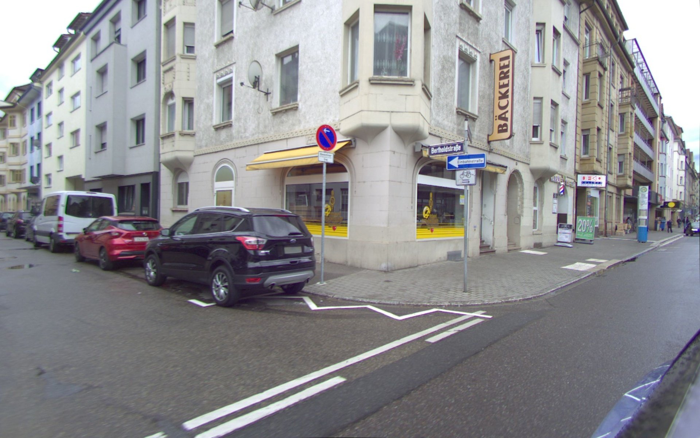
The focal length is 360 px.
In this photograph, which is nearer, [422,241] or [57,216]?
[422,241]

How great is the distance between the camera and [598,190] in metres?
25.1

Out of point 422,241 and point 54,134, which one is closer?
point 422,241

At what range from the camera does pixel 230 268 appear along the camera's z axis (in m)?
6.19

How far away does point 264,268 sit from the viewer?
5939 mm

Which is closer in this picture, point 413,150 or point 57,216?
point 413,150

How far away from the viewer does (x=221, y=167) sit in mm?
14439

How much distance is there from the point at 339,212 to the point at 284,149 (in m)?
2.90

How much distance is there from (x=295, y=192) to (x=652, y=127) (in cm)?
4800

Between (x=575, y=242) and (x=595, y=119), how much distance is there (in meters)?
7.44

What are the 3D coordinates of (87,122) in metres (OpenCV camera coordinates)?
(-18.32, -6.30, 25.69)

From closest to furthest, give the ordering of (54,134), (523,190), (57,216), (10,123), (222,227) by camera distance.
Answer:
(222,227) < (57,216) < (523,190) < (54,134) < (10,123)

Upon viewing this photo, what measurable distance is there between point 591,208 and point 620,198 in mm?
10682

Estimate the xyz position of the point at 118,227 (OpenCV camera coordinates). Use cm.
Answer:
(-623, 33, 995)

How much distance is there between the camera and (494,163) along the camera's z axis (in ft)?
41.1

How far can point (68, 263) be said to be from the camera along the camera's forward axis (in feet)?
35.9

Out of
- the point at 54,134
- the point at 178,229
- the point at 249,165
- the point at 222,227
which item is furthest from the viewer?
the point at 54,134

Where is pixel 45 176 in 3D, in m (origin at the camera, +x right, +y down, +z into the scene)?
(-29.02, -3.54, 34.99)

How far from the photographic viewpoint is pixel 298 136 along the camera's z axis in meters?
11.4

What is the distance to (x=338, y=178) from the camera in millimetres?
10399

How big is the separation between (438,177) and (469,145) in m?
2.16

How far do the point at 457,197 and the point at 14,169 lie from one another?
55.2 m

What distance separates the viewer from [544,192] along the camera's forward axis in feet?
56.5
